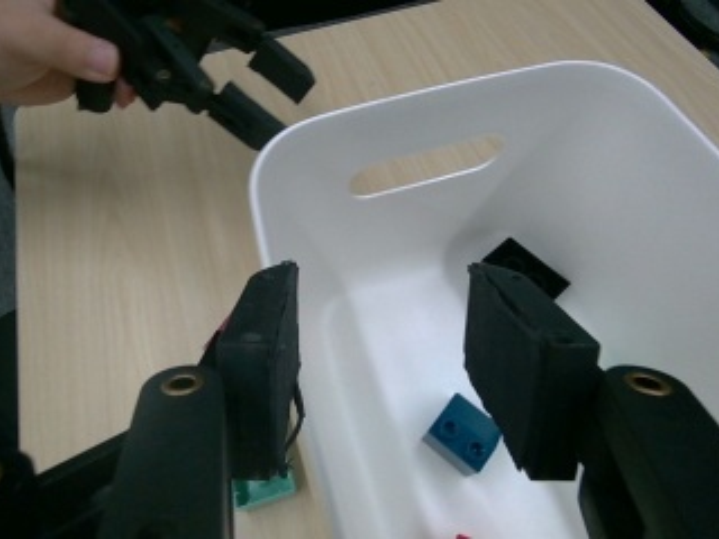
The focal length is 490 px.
Question: I wonder if the spot at pixel (61, 198) is further away from the camera than the spot at pixel (394, 317). Reply YES or NO.
Answer: YES

Question: Depth difference? the spot at pixel (446, 52) vs. the spot at pixel (675, 346).
Answer: 20 cm

Question: What's the depth of the spot at pixel (111, 214) in this frame?
Answer: 36 cm

Question: distance camera the spot at pixel (704, 389)
Answer: 23 cm

Question: How much distance lies between the spot at pixel (708, 297) and the spot at pixel (61, 198), point to point?
Answer: 41 cm

